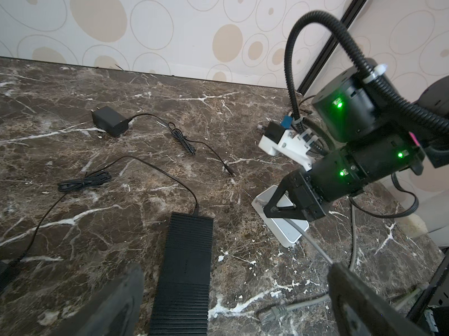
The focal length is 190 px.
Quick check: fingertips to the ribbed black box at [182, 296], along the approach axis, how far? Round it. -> Around 8 cm forward.
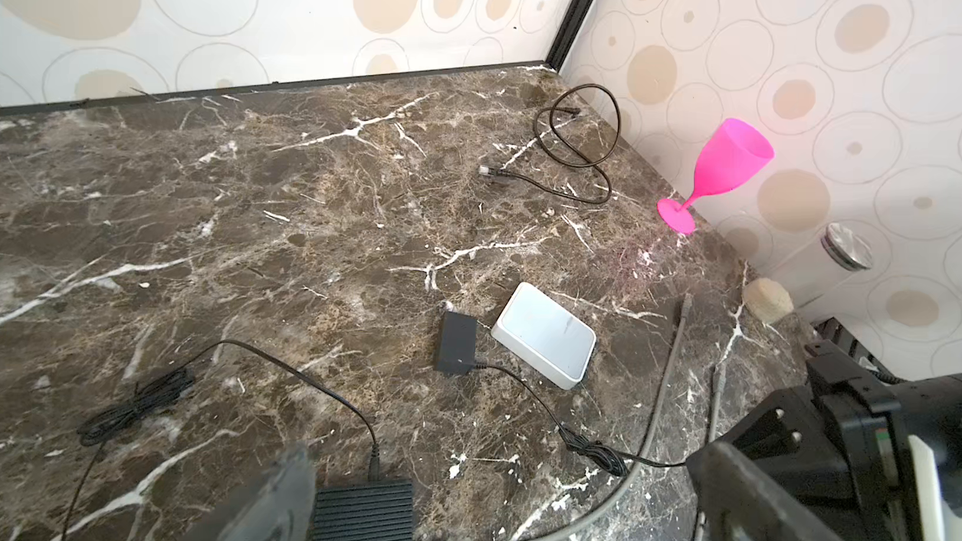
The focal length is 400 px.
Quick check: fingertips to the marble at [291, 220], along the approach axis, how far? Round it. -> Around 32 cm forward.
